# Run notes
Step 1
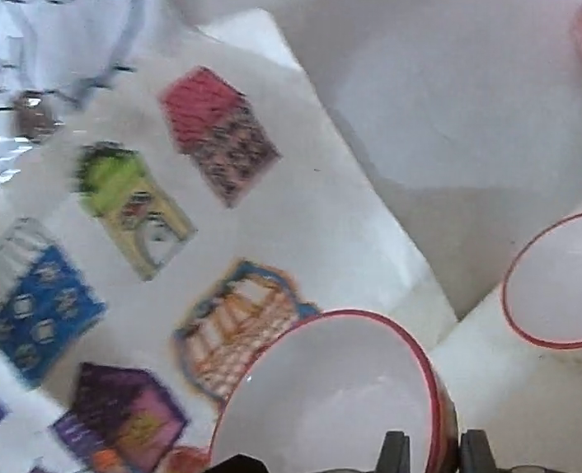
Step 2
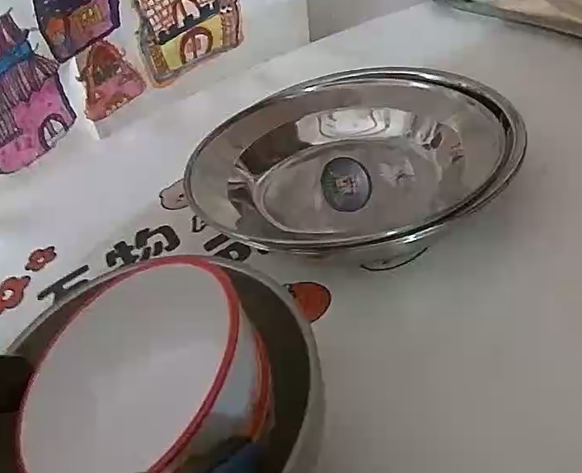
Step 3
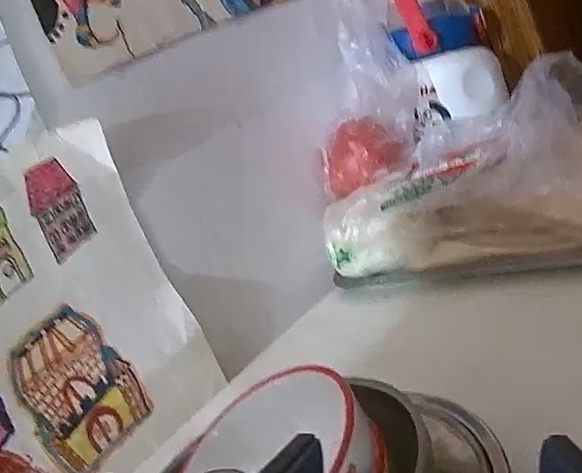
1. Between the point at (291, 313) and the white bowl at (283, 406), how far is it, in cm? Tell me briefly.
They're about 26.5 cm apart.
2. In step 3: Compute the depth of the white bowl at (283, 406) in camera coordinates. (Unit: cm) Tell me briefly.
The camera is 23.3 cm from the white bowl at (283, 406).
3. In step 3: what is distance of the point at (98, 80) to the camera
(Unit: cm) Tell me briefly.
About 41.3 cm.
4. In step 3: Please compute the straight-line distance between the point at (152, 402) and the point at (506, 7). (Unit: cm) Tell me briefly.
About 44.3 cm, straight-line.
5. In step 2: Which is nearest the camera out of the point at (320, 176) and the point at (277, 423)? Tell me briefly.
The point at (277, 423) is nearer.
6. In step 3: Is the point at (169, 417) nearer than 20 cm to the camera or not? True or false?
False
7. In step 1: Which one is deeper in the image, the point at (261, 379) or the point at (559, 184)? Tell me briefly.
The more distant is the point at (559, 184).
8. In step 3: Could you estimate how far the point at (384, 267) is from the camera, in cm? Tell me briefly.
Estimated at 44.8 cm.
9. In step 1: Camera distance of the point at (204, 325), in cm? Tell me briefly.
Maybe 30.3 cm.
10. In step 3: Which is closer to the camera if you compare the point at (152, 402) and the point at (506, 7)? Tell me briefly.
The point at (152, 402) is closer.
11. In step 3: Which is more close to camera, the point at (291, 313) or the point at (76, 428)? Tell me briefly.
The point at (76, 428) is closer to the camera.
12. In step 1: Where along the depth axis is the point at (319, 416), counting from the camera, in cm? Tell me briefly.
About 18.6 cm from the camera.
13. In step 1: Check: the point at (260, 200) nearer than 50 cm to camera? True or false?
True
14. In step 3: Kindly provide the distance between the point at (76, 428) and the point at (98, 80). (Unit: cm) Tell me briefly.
23.6 cm
